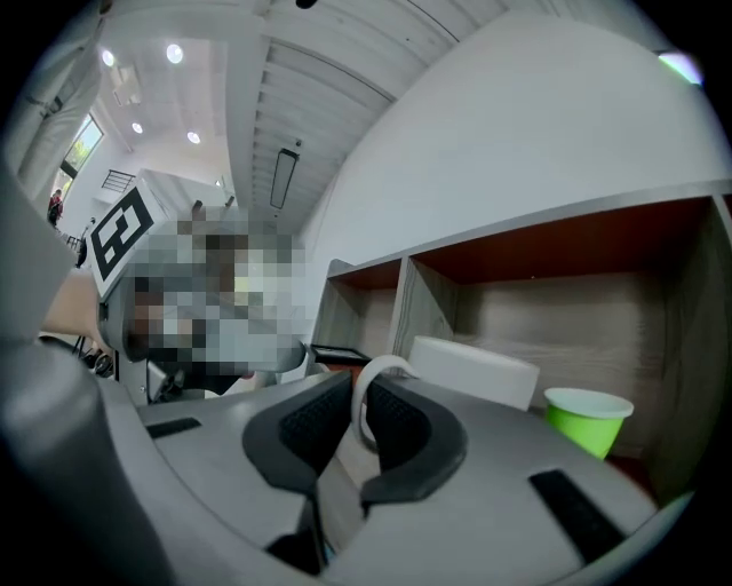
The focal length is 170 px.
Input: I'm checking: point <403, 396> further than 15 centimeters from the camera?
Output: no
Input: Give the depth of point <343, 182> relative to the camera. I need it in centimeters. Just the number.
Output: 134.8
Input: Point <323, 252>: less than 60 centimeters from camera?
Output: no
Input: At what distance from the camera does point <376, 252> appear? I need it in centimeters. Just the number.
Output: 55.8
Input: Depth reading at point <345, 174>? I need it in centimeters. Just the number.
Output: 138.8
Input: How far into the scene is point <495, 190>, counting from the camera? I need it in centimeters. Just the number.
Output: 24.8
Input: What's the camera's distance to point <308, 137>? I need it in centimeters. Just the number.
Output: 148.5
